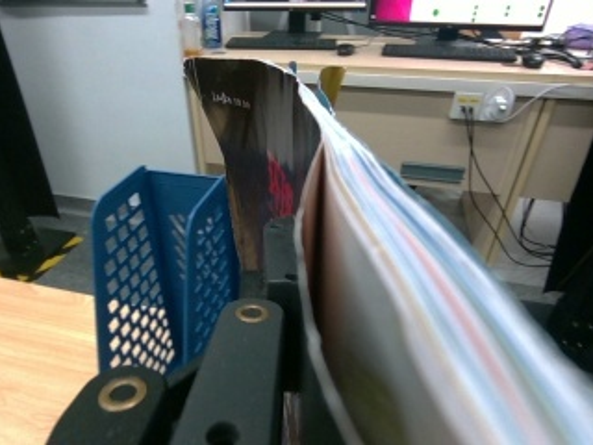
depth to the surface at (517, 30): 1.5 metres
closest to lens, the blue rack at (156, 269) or the surface at (84, 269): the blue rack at (156, 269)
depth of the surface at (573, 110): 1.3 metres
the surface at (469, 188) depth from viewpoint: 1.4 metres
more distant of the surface at (571, 236) / the surface at (58, 65): the surface at (58, 65)
distance camera to the surface at (50, 63): 1.5 metres
